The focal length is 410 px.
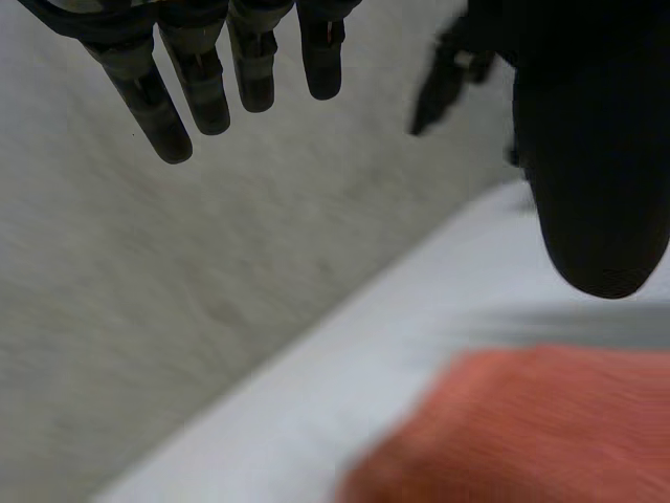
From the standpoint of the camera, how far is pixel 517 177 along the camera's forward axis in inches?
36.65

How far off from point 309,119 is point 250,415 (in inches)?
19.04

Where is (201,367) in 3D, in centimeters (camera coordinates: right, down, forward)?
(-19.5, 16.2, 59.3)

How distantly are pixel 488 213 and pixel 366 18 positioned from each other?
1.462ft

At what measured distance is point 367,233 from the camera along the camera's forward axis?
74.1 centimetres

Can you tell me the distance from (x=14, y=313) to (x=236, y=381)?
29.6cm

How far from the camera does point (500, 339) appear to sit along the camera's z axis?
389 mm

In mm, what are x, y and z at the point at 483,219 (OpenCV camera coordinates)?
(277, -67, 773)

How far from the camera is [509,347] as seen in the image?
368 millimetres

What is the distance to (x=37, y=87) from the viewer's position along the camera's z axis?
1.781 feet

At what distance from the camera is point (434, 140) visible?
0.834 meters

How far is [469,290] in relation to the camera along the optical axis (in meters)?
0.526

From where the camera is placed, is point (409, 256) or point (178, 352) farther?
point (409, 256)

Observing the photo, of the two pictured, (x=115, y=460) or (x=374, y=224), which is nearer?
(x=115, y=460)

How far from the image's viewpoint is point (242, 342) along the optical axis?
2.041 ft

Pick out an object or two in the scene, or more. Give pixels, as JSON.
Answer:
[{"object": "cloth", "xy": [522, 430]}]

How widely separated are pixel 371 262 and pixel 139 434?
0.440m

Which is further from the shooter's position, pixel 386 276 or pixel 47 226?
pixel 386 276
